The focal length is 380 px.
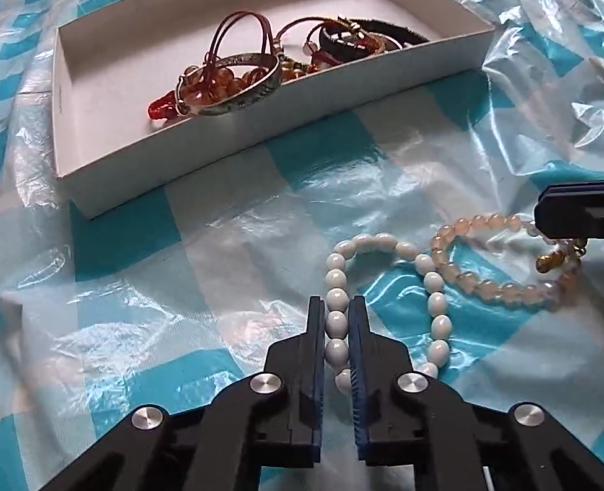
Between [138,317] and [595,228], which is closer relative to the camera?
[595,228]

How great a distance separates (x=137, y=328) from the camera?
14.0cm

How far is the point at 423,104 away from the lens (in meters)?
0.217

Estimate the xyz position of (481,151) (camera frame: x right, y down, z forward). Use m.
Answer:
(0.102, -0.052, 0.195)

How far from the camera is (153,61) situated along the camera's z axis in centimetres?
24.4

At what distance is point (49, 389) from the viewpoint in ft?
0.357

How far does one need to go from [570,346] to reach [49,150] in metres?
0.288

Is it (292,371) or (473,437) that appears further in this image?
(292,371)

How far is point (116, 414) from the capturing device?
107 mm

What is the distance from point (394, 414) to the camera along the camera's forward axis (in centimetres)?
7.4

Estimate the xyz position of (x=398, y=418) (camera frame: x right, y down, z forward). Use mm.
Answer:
(19, 37, 73)

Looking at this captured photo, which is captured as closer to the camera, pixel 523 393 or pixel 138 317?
pixel 523 393

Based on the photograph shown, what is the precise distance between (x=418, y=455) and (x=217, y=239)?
126 millimetres

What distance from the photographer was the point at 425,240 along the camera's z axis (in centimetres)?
16.2

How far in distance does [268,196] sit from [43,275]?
0.387 feet

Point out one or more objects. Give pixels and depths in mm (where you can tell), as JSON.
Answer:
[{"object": "white bead bracelet", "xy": [383, 299]}, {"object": "white box", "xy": [271, 128], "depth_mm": 195}, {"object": "checked plastic sheet", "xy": [23, 280], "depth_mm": 146}]

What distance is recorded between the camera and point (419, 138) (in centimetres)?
20.2

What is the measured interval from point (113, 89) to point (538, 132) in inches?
11.40
